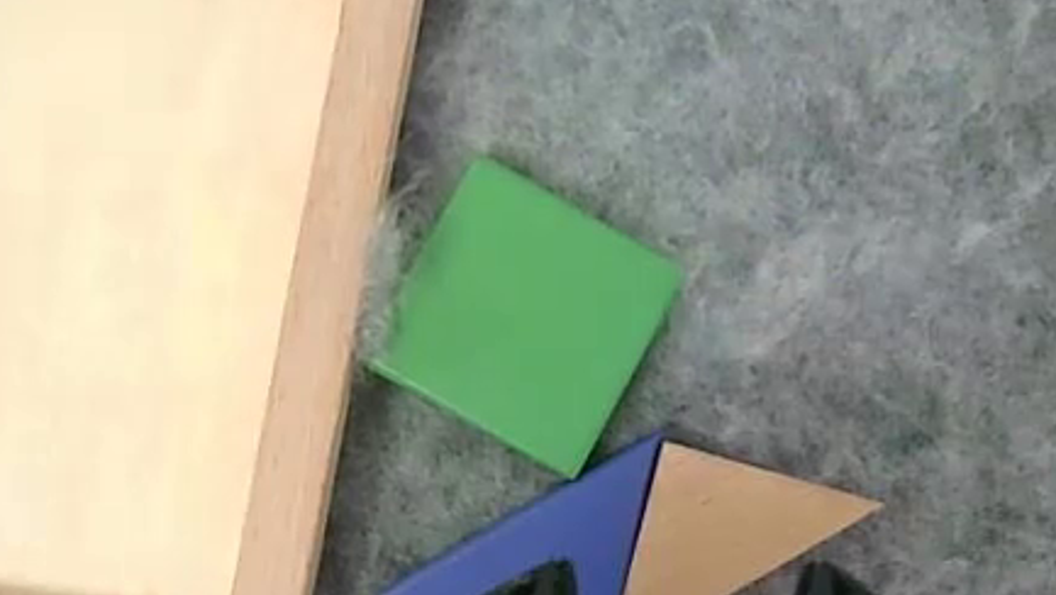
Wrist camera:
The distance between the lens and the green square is 16.3 centimeters.
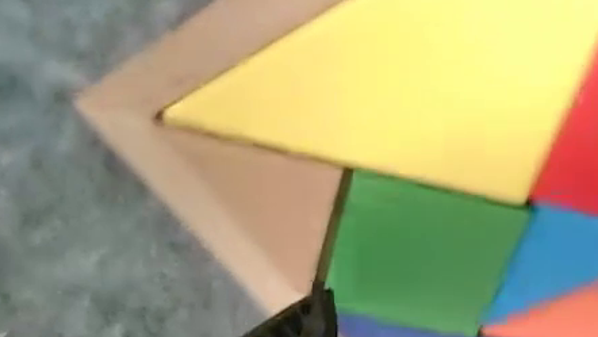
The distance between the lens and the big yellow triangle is 10.6 centimeters.
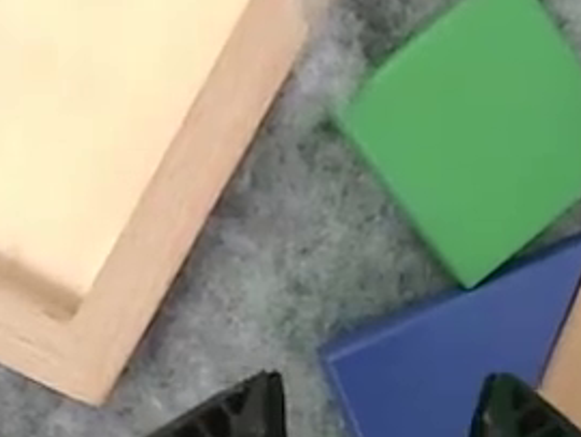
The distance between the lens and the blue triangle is 15.3 centimeters.
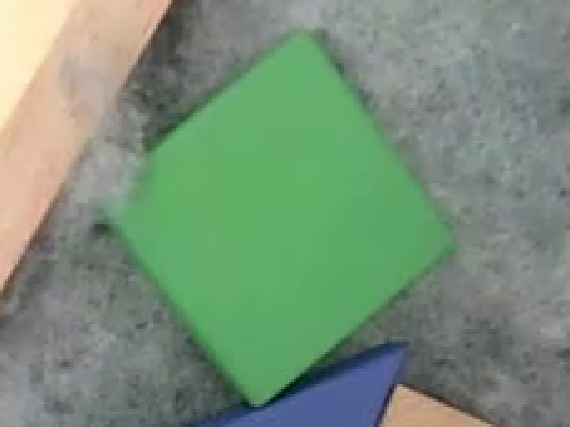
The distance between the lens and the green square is 15.1 centimeters.
